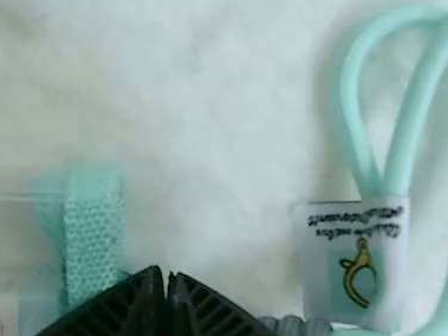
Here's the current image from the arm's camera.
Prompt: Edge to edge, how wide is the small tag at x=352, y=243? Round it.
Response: 0.03m

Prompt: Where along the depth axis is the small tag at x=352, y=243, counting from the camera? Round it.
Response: 0.14m

